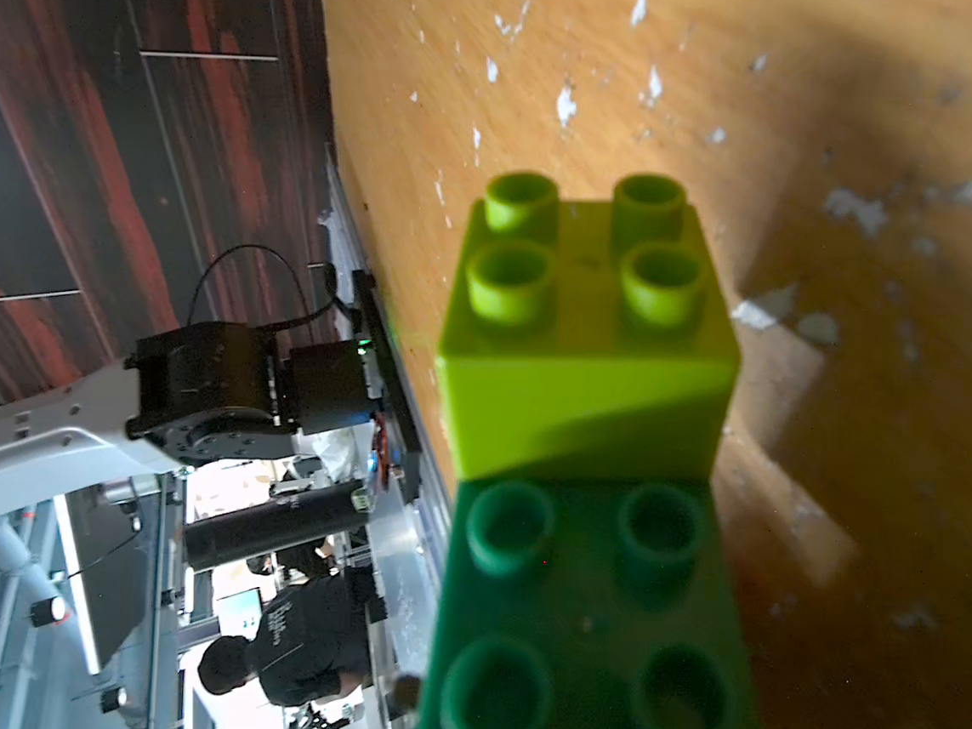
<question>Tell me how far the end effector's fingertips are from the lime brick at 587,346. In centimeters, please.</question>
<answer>5.9</answer>
